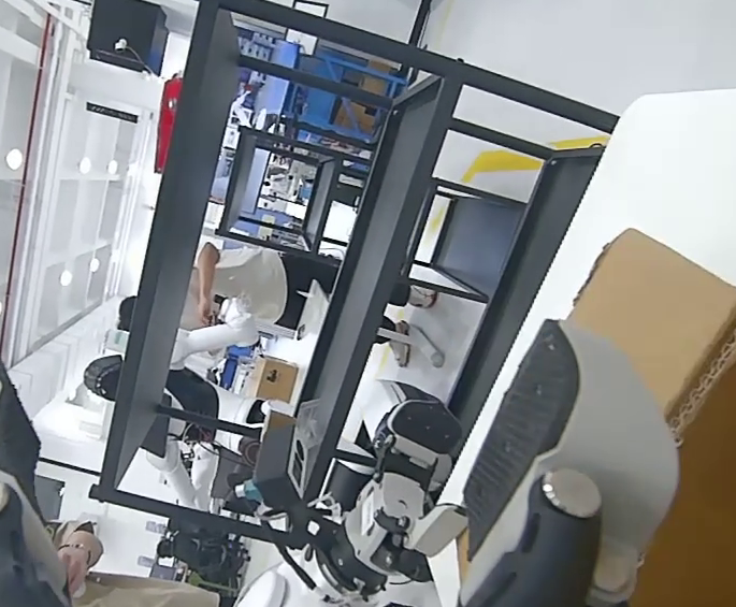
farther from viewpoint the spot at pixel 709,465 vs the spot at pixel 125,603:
The spot at pixel 125,603.
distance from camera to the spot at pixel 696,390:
0.191 m.
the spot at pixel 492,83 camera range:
0.716 m.
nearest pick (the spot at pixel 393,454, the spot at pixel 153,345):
The spot at pixel 393,454.
